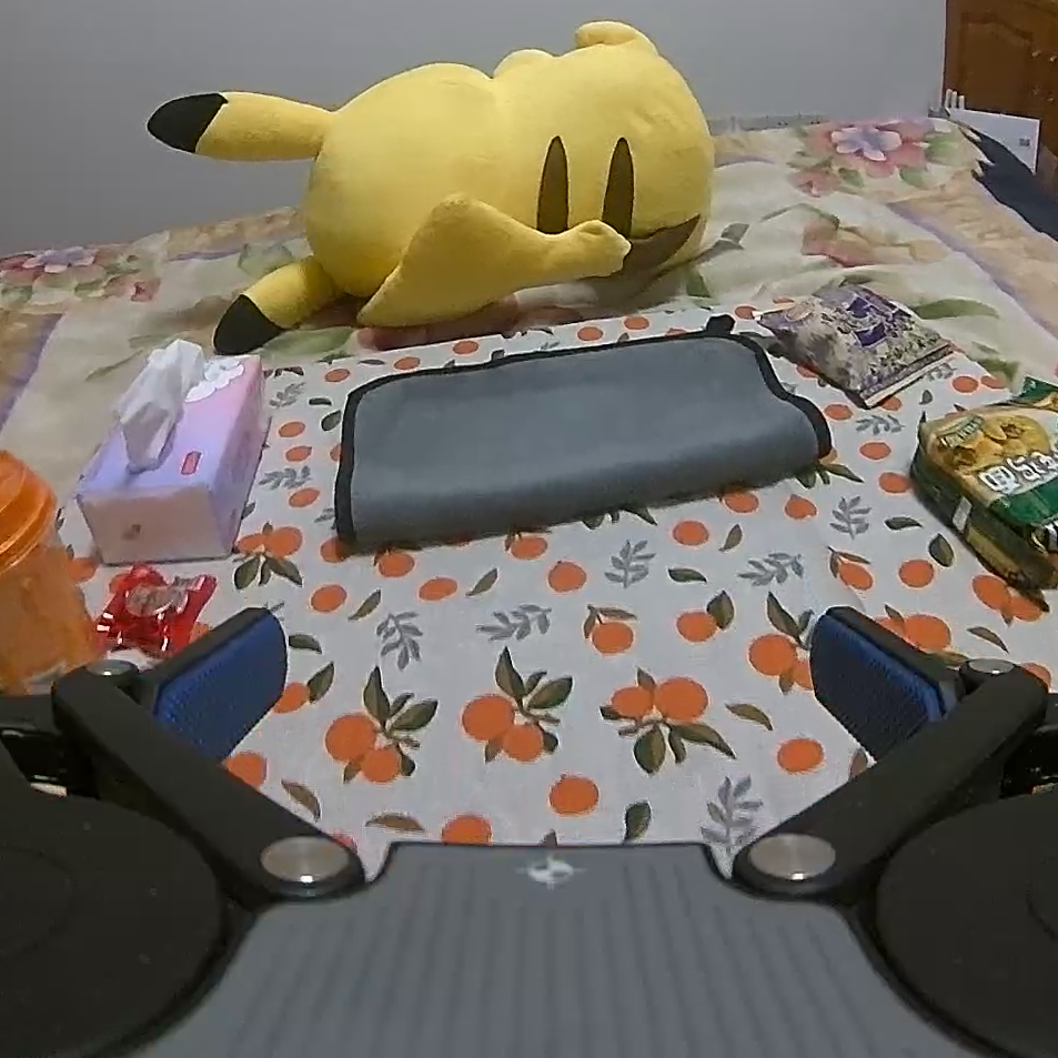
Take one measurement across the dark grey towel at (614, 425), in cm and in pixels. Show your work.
Actual size ≈ 30.1 cm
Opposite edges: (339, 473), (793, 395)
Size in pixels = √((793 - 339)² + (473 - 395)²) = 461 px
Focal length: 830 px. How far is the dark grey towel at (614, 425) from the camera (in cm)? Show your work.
Distance from the camera = focal length × actual size / size in pixels = 830 × 30.1 / 461 = 54.2 cm
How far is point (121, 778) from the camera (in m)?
0.072
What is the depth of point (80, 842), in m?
0.055
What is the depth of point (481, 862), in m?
0.060
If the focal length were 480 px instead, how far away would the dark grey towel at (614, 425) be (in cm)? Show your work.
Distance from the camera = focal length × actual size / size in pixels = 480 × 30.1 / 461 = 31.3 cm
